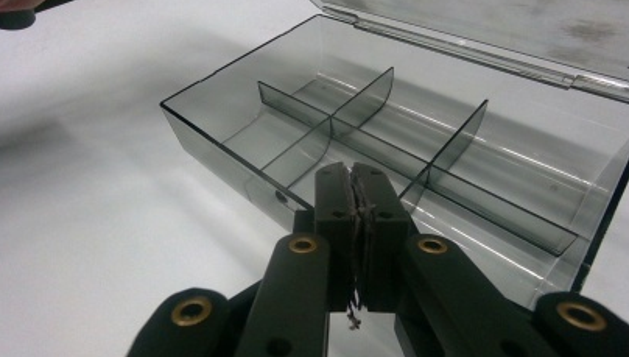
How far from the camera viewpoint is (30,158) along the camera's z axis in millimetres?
224

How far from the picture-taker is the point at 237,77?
0.196 metres

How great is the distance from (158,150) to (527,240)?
0.683ft

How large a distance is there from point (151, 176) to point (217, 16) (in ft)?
0.747

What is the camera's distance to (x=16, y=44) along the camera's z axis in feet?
1.163

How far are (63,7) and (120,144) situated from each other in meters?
0.331

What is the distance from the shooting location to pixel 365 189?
0.086 metres

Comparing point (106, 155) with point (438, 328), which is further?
point (106, 155)

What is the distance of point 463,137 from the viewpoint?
17.2cm

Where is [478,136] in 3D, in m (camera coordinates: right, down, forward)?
(0.092, -0.024, 0.189)

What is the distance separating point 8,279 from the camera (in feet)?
0.534

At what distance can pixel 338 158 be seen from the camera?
0.192 meters

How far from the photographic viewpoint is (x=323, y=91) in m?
0.240

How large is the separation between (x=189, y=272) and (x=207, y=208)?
0.120 feet

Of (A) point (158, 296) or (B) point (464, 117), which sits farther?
(B) point (464, 117)

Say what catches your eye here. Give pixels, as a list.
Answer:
- box (374, 131)

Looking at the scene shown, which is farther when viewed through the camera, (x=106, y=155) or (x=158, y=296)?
(x=106, y=155)

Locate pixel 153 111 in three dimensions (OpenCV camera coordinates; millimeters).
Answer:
(-118, -49, 247)
